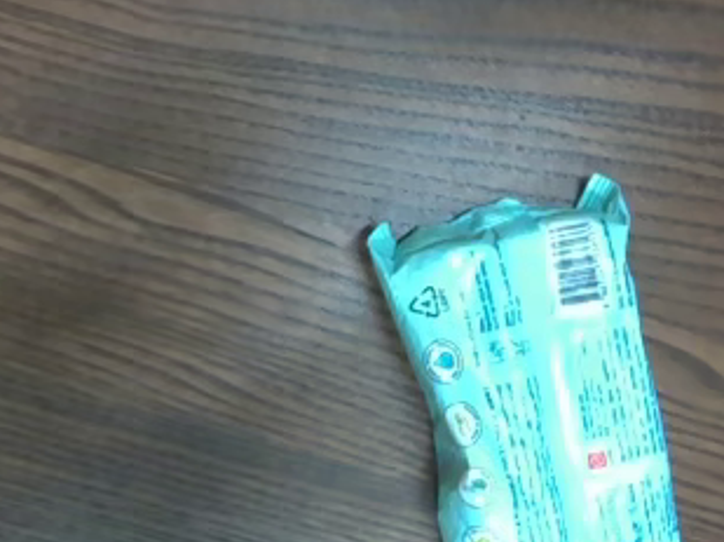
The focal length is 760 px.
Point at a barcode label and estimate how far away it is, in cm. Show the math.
Position in the image: (577, 240)
Edges: (574, 224), (582, 308)
Span in the image = sqrt((582 - 574)^2 + (308 - 224)^2) = 84 px
Real span ≈ 2.5 cm
Depth = focal length * real span / span in the image = 760 * 2.5 / 84 = 22.6 cm
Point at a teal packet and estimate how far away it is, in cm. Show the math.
Position in the image: (509, 289)
Edges: (435, 423), (650, 374)
Span in the image = sqrt((650 - 435)^2 + (423 - 374)^2) = 221 px
Real span ≈ 6.6 cm
Depth = focal length * real span / span in the image = 760 * 6.6 / 221 = 22.7 cm
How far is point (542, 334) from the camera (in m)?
0.223
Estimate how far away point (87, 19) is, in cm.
23.3
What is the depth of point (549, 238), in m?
0.224
